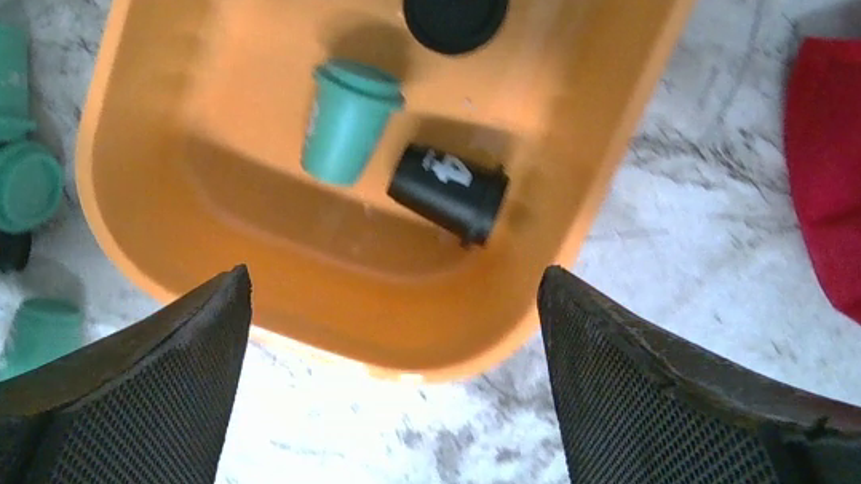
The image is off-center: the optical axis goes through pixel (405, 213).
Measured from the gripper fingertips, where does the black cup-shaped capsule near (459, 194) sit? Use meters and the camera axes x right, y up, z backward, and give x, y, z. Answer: [0.026, 0.025, -0.089]
